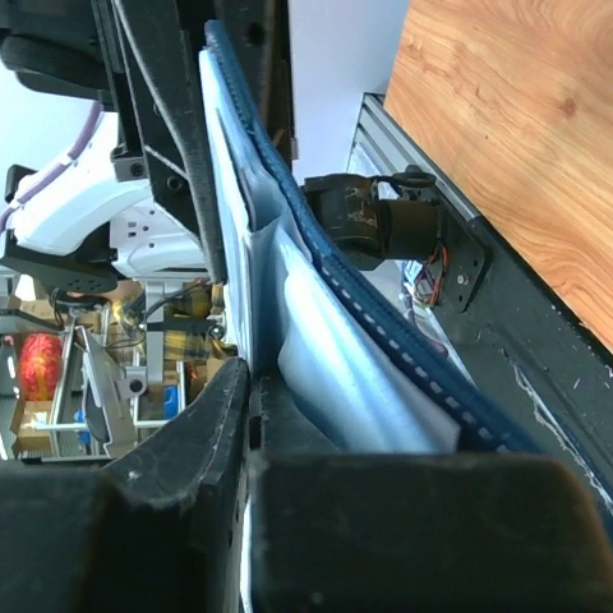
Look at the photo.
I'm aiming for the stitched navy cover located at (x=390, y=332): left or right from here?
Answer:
Going by the photo, right.
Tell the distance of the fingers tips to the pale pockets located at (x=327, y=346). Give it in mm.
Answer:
My estimate: 47 mm.
